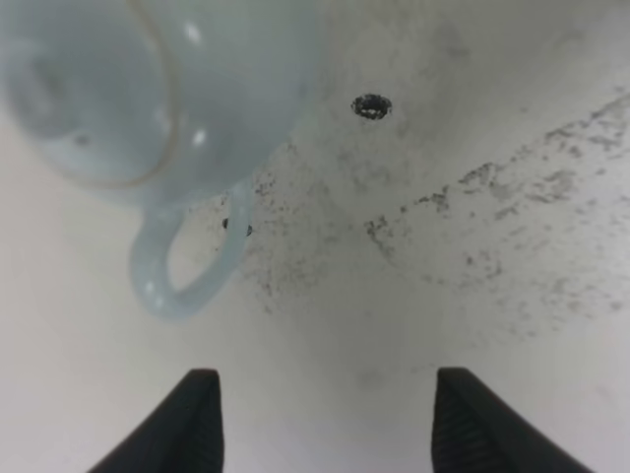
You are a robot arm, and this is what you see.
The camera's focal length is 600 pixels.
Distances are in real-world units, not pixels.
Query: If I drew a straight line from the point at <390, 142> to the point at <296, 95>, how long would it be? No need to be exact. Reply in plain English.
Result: Roughly 33 mm.
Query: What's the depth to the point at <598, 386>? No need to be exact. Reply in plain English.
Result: The point at <598, 386> sits about 193 mm away.
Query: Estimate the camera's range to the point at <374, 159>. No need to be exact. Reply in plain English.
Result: Roughly 185 mm from the viewpoint.
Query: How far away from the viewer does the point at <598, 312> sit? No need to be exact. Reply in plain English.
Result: Approximately 181 mm.
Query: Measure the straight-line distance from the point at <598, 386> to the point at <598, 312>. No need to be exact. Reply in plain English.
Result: Close to 28 mm.
